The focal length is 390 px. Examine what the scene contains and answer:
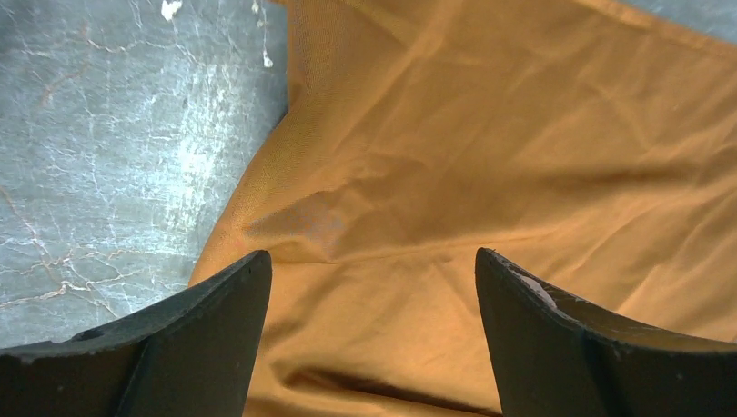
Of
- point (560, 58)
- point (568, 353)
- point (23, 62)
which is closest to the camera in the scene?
point (568, 353)

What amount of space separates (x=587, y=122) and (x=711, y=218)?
14.1 centimetres

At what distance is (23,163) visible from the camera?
197mm

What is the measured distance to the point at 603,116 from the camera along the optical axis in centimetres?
24.0

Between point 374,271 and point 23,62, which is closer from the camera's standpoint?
point 23,62

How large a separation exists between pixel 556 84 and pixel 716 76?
111mm

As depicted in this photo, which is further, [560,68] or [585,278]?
[585,278]

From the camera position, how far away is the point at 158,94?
0.196 metres

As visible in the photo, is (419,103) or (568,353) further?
(419,103)

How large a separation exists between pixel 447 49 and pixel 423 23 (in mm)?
19

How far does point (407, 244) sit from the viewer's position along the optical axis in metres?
0.250

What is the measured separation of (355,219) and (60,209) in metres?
0.157

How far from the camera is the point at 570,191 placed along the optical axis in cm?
25.5

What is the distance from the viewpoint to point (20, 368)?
1.79 inches

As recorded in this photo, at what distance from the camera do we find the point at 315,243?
0.785 ft

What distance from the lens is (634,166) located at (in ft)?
0.841

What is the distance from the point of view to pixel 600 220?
10.55 inches

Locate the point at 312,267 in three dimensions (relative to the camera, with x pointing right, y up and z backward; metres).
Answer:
(-0.035, -0.037, -0.245)

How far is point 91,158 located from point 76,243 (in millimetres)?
51

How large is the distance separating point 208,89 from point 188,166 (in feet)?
0.139

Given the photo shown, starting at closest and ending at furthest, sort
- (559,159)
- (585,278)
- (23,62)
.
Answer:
(23,62)
(559,159)
(585,278)

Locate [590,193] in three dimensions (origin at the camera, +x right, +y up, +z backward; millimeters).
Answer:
(148, 10, -259)

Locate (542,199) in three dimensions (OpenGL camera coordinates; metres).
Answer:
(0.114, 0.006, -0.254)
